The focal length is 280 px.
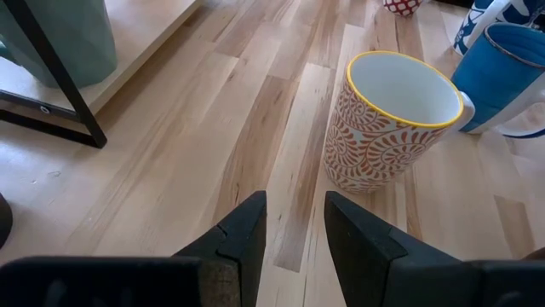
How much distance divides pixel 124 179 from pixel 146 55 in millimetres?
137

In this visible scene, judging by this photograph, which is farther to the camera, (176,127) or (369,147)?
(176,127)

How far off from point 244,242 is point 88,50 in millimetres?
243

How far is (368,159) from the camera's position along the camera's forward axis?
214 mm

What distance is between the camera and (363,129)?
197 mm

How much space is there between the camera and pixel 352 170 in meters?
0.234

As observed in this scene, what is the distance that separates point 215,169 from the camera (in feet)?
0.856

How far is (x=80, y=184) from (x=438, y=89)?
12.00 inches

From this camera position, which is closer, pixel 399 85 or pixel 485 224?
pixel 399 85

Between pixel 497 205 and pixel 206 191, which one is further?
pixel 497 205

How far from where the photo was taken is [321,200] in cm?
25.5

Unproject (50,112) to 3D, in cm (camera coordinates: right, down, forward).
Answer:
(-18.5, -3.6, 22.6)

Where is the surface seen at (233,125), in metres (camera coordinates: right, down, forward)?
(-0.044, -0.033, 0.297)

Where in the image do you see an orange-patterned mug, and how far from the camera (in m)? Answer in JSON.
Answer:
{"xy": [387, 119], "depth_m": 0.179}

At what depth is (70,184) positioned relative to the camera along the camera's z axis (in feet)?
0.764

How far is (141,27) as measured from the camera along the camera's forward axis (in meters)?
0.310

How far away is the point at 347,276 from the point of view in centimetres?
8.3

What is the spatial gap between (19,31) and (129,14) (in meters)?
0.163
